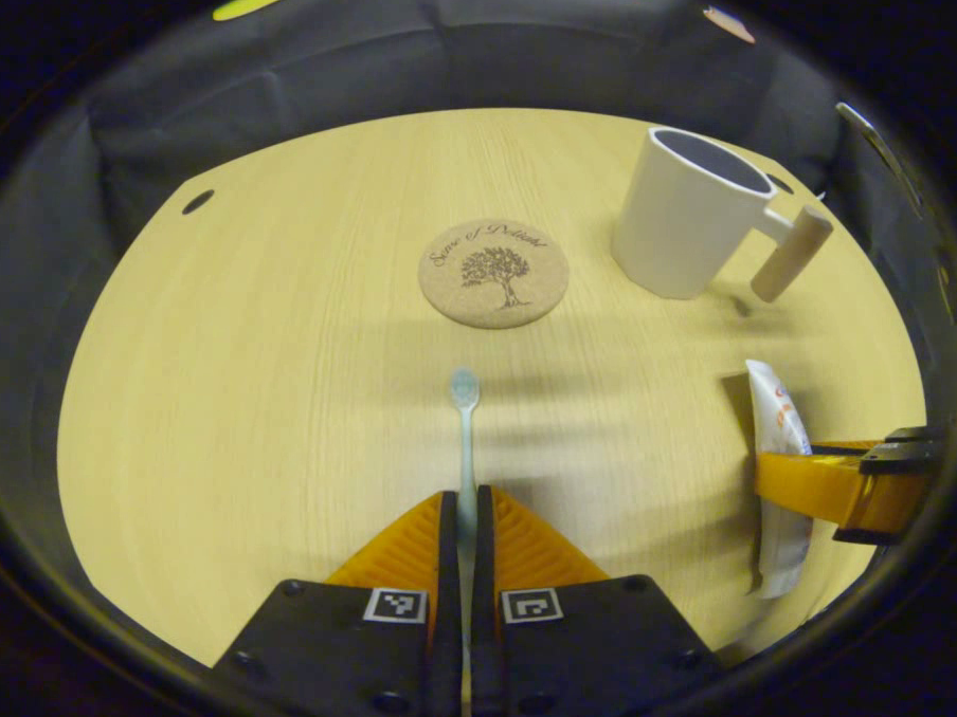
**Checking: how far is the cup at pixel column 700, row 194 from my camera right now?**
roughly 12.0 cm

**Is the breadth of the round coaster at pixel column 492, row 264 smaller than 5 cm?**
nope

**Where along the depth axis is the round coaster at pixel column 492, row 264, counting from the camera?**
roughly 20.3 cm

